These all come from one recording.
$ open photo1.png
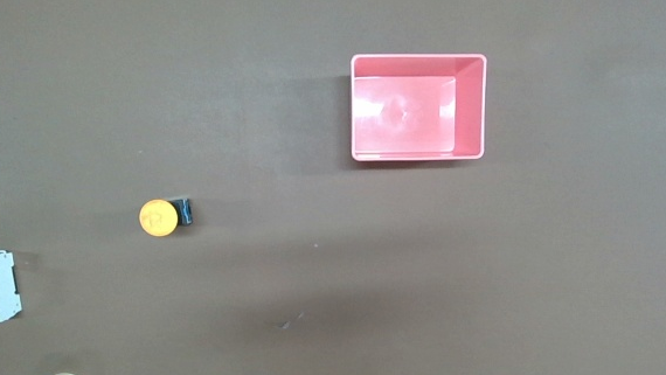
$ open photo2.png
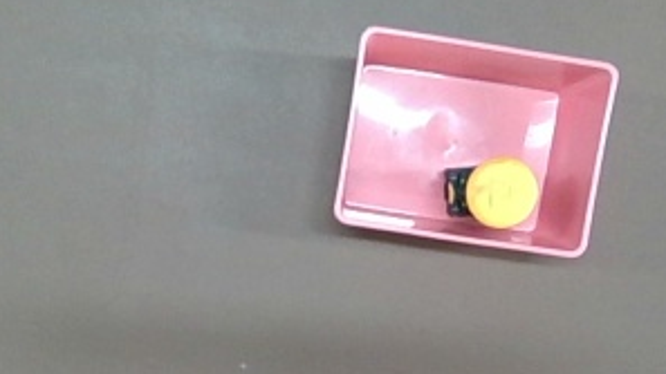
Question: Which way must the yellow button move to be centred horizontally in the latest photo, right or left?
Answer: left

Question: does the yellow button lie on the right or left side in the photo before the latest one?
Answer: left

